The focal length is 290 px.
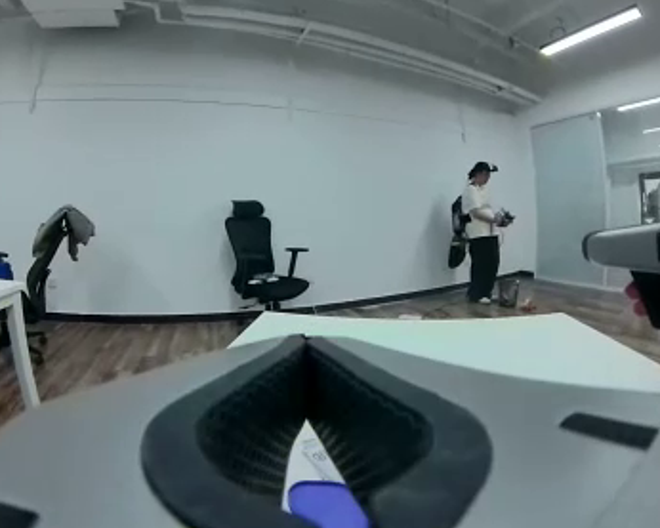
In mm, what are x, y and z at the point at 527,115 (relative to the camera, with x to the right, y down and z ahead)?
(3336, -2276, 3864)

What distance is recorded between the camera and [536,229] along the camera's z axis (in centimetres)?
412.3

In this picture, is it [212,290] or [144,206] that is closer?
[144,206]

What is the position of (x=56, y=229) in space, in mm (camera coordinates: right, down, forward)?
(-1887, -143, 1499)

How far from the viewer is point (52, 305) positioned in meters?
2.047

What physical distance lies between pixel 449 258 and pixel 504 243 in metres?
1.346

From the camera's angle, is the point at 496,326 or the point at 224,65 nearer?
the point at 496,326

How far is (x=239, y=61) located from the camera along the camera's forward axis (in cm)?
233.4

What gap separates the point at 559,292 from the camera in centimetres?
344.8

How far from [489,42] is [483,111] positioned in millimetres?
1020

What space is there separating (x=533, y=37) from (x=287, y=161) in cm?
426.3

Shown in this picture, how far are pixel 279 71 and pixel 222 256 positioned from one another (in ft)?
6.571

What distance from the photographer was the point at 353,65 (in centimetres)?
281.2

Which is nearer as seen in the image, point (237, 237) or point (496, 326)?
point (496, 326)

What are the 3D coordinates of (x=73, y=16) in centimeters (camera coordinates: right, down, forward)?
(-222.3, -202.7, 130.9)

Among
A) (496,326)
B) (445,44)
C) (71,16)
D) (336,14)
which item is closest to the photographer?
(496,326)

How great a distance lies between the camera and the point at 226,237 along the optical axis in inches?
102.64

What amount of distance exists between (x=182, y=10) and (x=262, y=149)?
4.830 feet

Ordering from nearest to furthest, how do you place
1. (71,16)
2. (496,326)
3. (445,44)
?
(496,326) → (71,16) → (445,44)

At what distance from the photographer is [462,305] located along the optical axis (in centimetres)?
326.6

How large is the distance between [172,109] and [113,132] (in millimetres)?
602

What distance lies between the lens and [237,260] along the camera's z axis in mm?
2346

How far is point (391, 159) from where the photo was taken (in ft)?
10.379
